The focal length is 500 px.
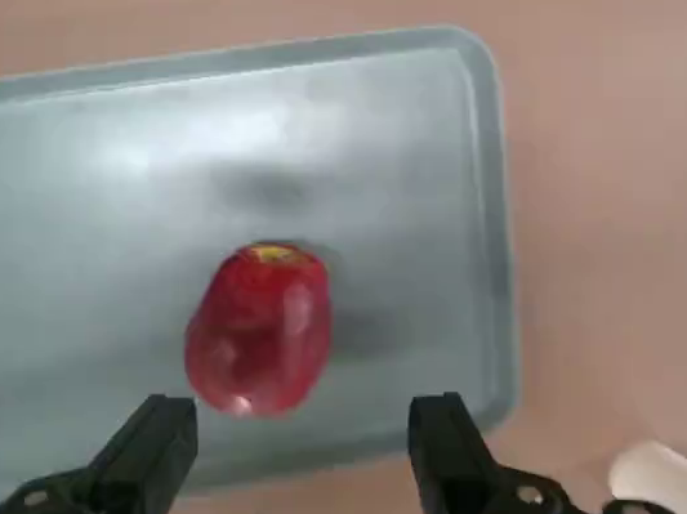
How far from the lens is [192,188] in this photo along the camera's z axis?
27.7cm

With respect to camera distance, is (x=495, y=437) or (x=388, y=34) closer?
(x=388, y=34)

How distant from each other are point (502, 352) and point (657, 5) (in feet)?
0.751

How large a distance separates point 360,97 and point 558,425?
0.844ft

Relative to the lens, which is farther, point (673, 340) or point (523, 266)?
point (673, 340)

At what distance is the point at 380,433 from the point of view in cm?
32.5

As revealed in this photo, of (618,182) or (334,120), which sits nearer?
(334,120)

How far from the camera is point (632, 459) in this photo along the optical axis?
353 millimetres

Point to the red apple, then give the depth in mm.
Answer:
(261, 327), 239 mm

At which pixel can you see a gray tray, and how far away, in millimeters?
(462,191), 298 millimeters

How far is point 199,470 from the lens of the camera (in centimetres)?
31.3

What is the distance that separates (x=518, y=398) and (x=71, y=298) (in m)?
0.282

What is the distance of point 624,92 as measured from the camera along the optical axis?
11.84 inches

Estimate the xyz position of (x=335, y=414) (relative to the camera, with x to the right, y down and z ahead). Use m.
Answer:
(-0.005, 0.100, 0.318)

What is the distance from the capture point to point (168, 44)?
260mm

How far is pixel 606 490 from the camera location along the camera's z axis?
14.27 inches

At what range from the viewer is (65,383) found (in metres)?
0.290

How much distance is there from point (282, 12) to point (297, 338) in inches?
6.82

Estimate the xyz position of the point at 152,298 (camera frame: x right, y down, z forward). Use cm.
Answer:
(-11.0, 2.4, 28.7)
